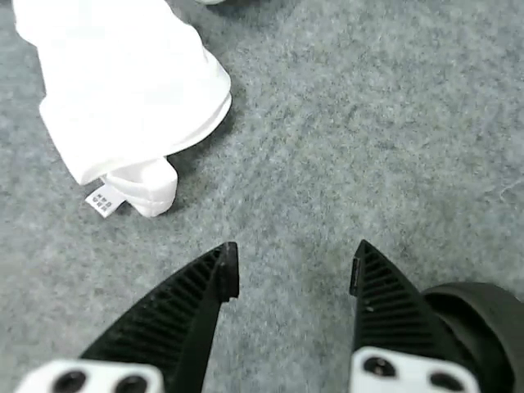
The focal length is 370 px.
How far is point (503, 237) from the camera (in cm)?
19.6
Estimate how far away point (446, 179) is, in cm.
20.1
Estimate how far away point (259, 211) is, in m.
0.197
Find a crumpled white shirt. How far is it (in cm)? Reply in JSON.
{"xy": [124, 82], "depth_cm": 18.2}
